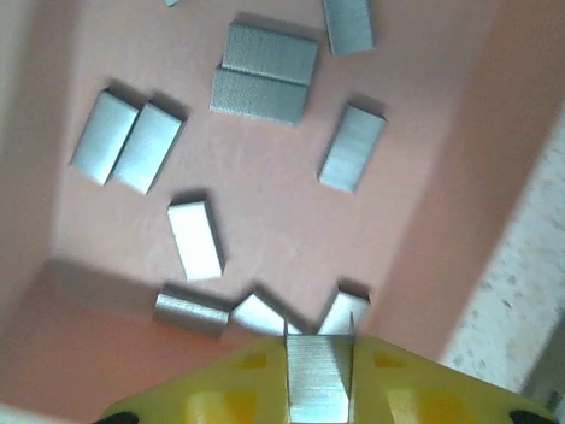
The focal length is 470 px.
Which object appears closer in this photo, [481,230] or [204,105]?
[481,230]

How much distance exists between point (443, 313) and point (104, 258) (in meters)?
0.113

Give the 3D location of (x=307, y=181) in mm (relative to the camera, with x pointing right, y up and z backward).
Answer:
(8, 10, -152)

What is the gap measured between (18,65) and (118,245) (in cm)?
6.3

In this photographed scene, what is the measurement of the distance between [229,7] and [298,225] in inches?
2.80

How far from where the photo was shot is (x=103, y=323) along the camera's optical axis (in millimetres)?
173

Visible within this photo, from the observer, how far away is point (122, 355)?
0.539 feet

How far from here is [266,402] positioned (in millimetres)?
68

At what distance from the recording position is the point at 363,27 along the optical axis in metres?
0.128

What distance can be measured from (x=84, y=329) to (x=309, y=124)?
4.10 inches

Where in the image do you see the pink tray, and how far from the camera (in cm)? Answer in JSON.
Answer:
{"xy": [457, 39], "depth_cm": 13.2}

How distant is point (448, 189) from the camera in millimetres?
138

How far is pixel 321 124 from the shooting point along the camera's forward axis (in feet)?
0.473

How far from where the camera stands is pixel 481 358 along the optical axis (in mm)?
181

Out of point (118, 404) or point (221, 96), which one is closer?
point (118, 404)

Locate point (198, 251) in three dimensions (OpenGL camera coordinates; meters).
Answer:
(-0.028, -0.013, -0.159)

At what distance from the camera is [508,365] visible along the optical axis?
18.2 centimetres

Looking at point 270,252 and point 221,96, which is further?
point 270,252
